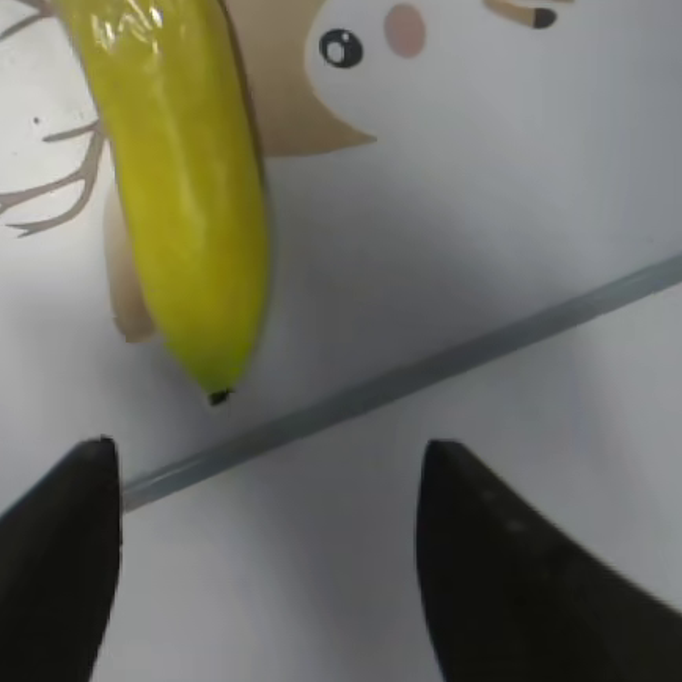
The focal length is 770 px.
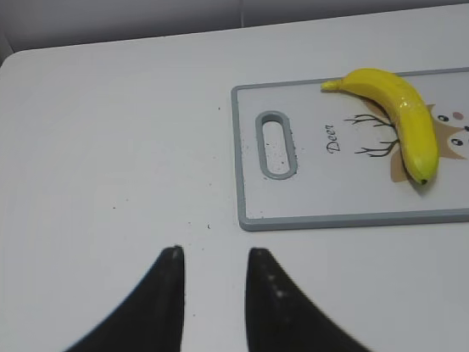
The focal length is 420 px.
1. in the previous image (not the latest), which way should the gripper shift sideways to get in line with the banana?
Left
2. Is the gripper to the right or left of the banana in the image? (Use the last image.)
Left
